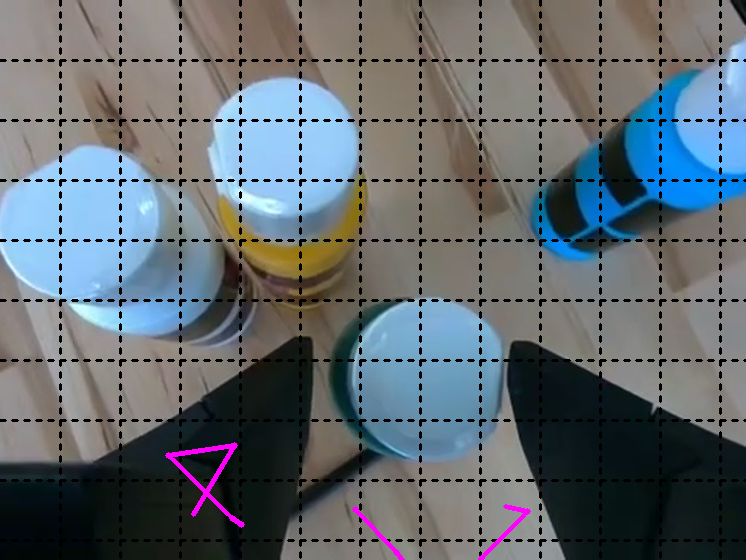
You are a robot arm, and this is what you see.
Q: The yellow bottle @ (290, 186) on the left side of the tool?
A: yes
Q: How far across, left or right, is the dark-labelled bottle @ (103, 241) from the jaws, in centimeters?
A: 5.4 centimeters left
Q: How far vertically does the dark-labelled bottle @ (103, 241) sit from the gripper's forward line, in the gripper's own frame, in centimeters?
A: 3.4 centimeters up
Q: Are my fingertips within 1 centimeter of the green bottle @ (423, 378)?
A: no
